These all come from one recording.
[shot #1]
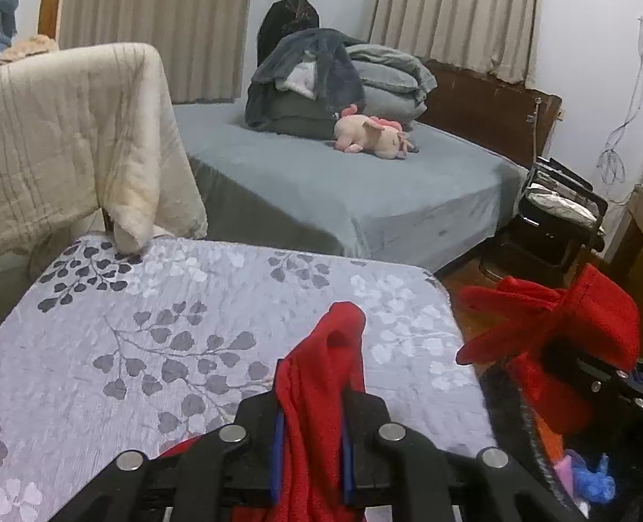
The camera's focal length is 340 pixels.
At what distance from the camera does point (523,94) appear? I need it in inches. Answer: 72.7 inches
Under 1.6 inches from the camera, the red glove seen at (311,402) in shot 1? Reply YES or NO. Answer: NO
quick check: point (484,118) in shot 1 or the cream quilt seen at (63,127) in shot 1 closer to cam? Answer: The cream quilt seen at (63,127) in shot 1
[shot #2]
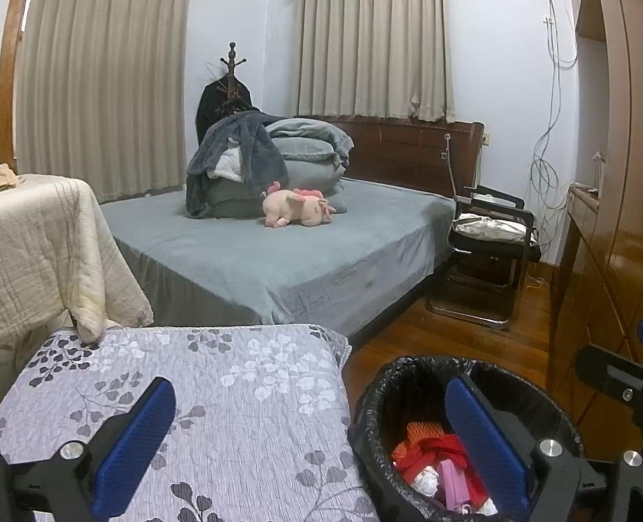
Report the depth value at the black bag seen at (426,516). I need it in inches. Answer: 9.7 inches
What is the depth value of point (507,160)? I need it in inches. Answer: 83.2 inches
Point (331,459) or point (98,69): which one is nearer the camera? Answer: Point (331,459)
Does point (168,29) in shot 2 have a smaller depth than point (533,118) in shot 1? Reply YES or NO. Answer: NO
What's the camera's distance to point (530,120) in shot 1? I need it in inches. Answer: 48.4 inches
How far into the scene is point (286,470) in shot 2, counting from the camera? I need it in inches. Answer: 13.2 inches
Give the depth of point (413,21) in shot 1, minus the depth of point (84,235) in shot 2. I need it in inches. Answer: 64.7 inches
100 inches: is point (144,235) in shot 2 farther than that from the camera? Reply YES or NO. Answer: NO
